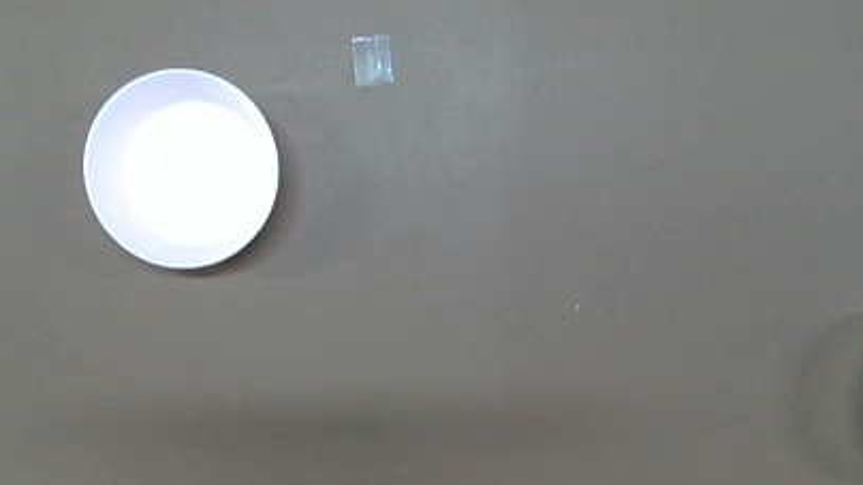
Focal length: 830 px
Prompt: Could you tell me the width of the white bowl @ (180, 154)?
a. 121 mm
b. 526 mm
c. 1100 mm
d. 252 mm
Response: a. 121 mm

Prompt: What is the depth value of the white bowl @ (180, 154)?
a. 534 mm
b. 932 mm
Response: a. 534 mm

